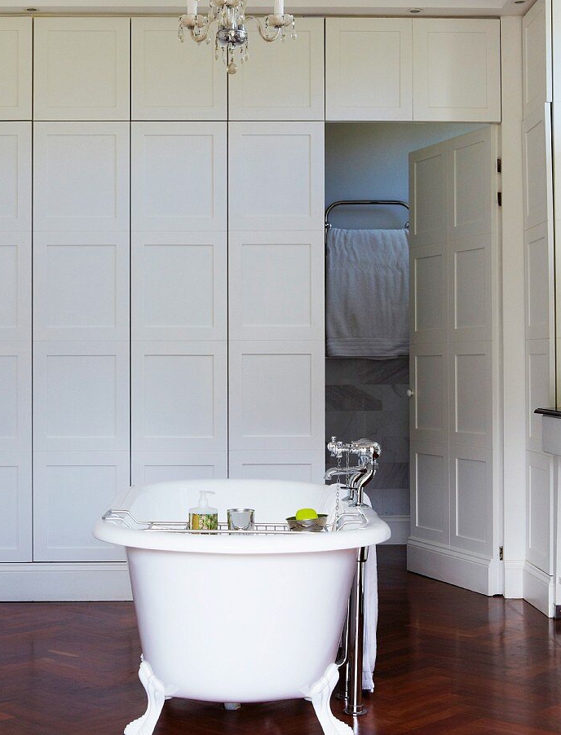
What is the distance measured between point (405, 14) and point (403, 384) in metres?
2.12

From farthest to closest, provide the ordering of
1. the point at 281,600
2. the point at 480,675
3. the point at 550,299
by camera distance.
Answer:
the point at 550,299 → the point at 480,675 → the point at 281,600

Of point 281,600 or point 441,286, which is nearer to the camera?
point 281,600

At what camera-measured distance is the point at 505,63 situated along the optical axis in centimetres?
416

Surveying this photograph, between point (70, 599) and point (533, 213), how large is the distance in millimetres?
2792

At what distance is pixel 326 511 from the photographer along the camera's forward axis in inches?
118

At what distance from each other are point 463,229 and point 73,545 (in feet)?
8.01

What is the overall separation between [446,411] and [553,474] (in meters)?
0.82

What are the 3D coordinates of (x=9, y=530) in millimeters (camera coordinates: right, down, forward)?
(-1270, 766, 3980)

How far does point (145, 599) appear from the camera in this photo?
2.35 m

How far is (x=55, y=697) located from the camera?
2.73 m

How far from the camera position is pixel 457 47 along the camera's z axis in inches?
164

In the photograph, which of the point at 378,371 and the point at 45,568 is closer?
the point at 45,568

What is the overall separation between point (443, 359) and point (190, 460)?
1.42 m

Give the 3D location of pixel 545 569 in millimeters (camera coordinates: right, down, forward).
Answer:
(1156, 883, 3772)

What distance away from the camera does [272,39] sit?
8.61 ft

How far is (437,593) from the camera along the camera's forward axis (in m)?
4.12

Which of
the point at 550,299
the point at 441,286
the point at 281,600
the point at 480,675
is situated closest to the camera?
the point at 281,600

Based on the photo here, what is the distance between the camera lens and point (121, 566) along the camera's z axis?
13.1ft

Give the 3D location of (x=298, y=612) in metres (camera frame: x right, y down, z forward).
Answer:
(0.05, 0.65, 2.29)

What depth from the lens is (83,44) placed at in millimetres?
4044

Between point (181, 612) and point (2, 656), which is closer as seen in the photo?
point (181, 612)

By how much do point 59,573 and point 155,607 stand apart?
1.82m
